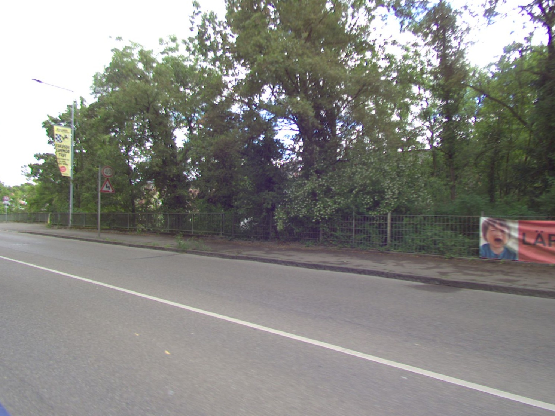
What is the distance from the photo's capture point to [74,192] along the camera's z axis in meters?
30.5

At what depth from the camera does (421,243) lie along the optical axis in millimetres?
10400

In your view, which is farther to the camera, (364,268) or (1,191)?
(1,191)

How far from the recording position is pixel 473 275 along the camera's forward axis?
7.64m

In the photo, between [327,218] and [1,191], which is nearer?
[327,218]

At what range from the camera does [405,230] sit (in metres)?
11.5

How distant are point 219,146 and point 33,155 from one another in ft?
80.7

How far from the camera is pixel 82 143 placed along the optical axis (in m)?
29.8

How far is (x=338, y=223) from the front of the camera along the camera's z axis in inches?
488

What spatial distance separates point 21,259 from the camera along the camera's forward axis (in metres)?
12.0

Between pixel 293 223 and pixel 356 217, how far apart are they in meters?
2.88

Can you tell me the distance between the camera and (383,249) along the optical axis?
11.1 meters

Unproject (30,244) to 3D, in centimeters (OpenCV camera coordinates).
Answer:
(-1200, 173, 1803)

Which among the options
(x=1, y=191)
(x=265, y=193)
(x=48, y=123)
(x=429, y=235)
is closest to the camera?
(x=429, y=235)

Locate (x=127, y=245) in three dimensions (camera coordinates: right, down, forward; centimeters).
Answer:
(-647, 155, 1604)

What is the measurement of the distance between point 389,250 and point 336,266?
2591mm

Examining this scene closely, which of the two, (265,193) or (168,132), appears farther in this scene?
(168,132)

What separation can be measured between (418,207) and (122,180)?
2030 cm

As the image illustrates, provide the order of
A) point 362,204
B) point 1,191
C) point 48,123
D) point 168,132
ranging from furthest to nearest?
point 1,191, point 48,123, point 168,132, point 362,204

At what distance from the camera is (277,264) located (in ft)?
34.1

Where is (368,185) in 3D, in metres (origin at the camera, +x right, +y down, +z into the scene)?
(2.94, -0.71, 12.04)

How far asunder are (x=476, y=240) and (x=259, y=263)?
579 centimetres

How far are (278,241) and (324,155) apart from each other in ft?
12.4
